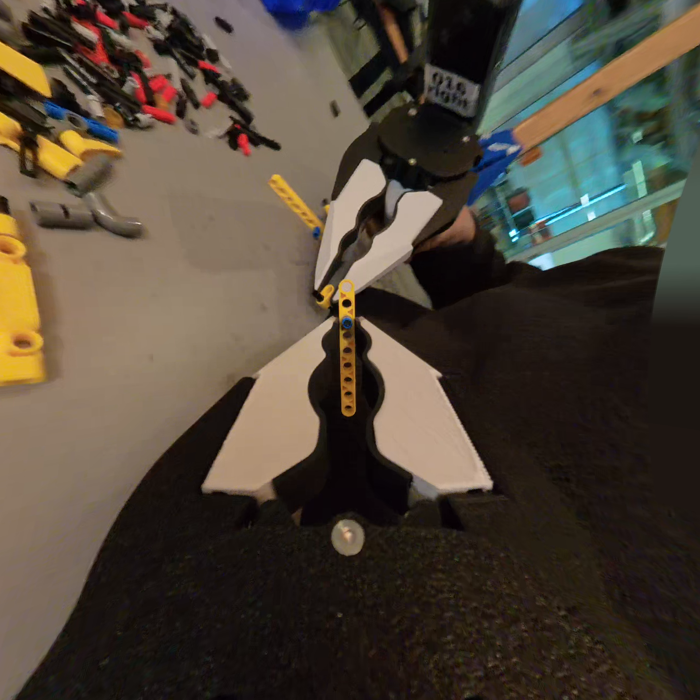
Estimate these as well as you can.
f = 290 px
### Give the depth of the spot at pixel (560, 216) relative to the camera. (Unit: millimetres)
about 4572 mm

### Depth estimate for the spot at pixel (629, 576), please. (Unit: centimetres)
about 11.6 cm

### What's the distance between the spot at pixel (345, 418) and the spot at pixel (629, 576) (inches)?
about 5.5 in

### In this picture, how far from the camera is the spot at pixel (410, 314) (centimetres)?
about 29.0 cm

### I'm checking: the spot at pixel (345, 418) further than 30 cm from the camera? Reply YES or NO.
NO

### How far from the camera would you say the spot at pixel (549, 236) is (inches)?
about 182.4 in

